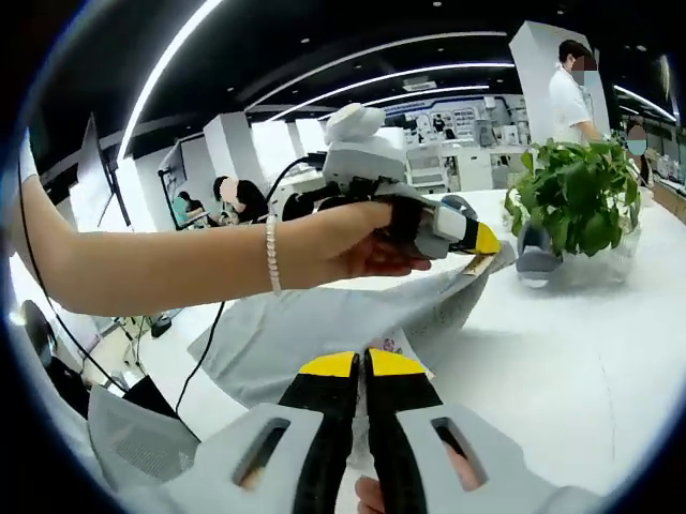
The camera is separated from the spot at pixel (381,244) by 7.9 in.
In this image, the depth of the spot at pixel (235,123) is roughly 150.2 in.
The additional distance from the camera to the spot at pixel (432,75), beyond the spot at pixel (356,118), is 156.3 in.
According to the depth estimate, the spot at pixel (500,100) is 153.0 in from the camera.
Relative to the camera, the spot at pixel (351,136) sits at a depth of 6.5 in.
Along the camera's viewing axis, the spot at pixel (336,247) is 6.4 in out.
